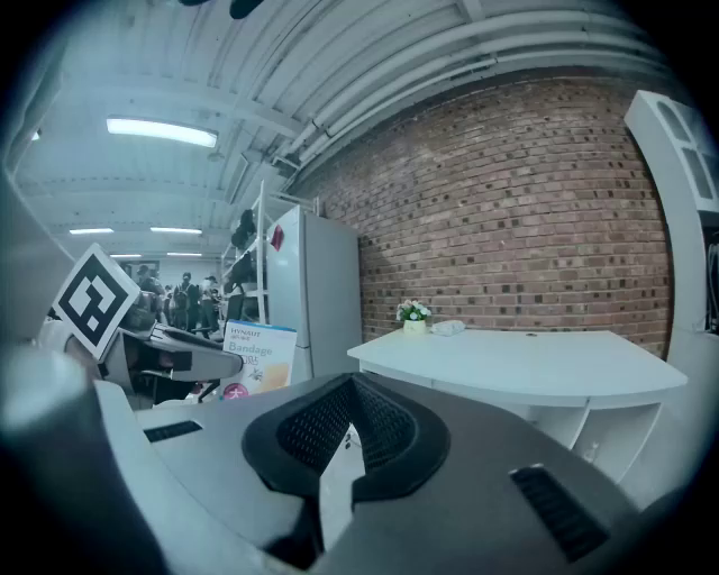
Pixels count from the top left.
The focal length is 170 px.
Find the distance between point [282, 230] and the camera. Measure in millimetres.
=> 977 millimetres.
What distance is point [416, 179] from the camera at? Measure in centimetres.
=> 100.3 centimetres.
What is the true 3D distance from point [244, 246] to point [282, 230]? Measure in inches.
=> 33.2 inches.
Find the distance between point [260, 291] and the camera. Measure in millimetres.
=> 1155 millimetres.
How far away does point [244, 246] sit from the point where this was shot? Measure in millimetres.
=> 1483 millimetres.
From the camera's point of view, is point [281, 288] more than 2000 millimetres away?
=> No.
